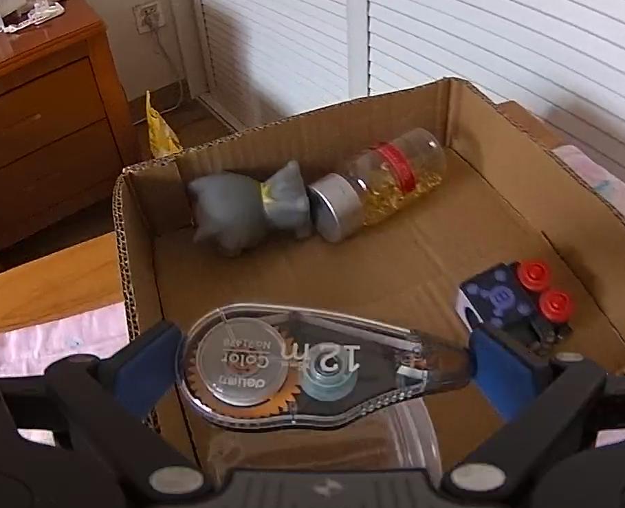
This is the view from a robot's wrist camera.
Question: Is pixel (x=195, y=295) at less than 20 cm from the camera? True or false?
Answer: false

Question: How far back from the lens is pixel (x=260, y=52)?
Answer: 111.4 cm.

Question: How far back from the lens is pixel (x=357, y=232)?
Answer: I'd say 33.4 cm.

